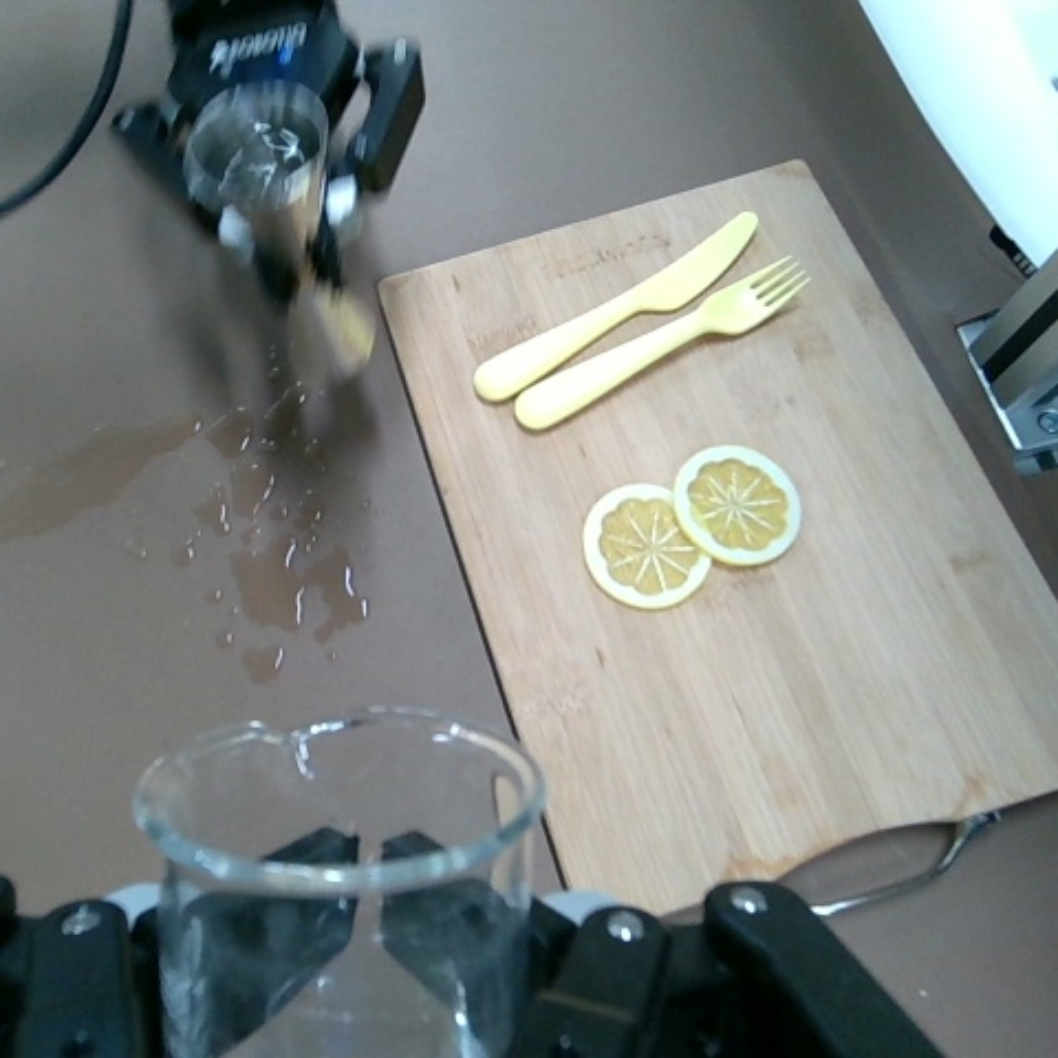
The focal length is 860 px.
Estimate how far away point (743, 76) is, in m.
0.49
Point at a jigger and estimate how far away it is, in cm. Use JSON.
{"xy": [263, 148], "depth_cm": 30.3}
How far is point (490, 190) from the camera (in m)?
0.48
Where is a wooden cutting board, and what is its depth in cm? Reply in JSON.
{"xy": [829, 660], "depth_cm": 36.3}
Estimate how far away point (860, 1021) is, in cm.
8.4
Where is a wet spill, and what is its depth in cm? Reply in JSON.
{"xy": [270, 516], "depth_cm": 42.8}
